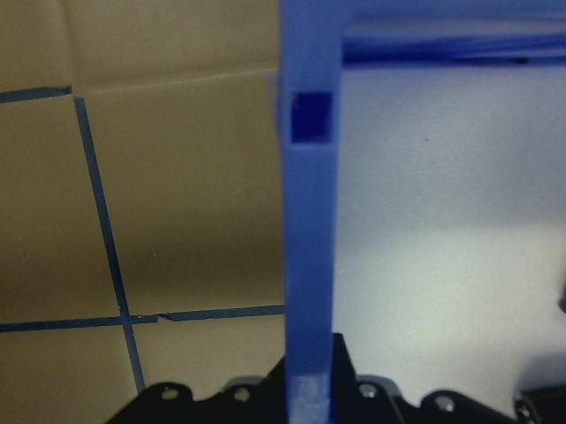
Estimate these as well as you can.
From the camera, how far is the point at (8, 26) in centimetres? about 37.6 cm
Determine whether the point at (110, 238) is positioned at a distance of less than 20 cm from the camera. nope
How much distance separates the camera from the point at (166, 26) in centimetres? about 36.7 cm
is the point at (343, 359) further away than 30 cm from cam nope
